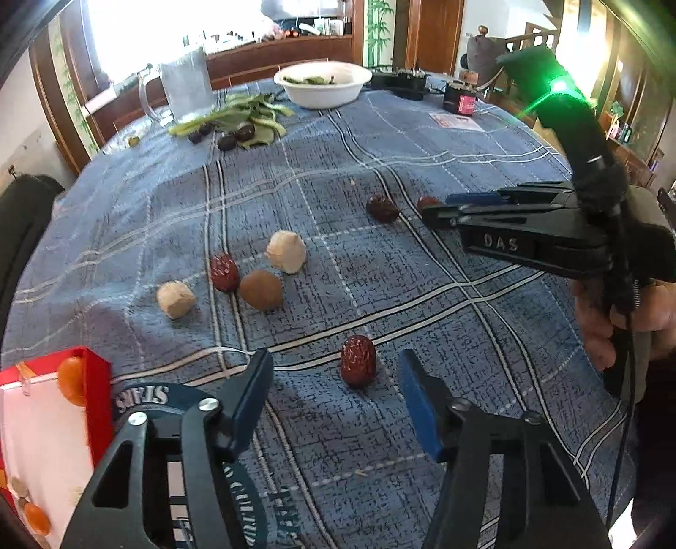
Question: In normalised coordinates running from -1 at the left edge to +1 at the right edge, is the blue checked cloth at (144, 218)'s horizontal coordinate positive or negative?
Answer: negative

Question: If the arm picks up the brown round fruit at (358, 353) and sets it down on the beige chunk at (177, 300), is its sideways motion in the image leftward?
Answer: yes

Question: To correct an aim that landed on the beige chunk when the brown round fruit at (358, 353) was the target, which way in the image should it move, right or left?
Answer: right

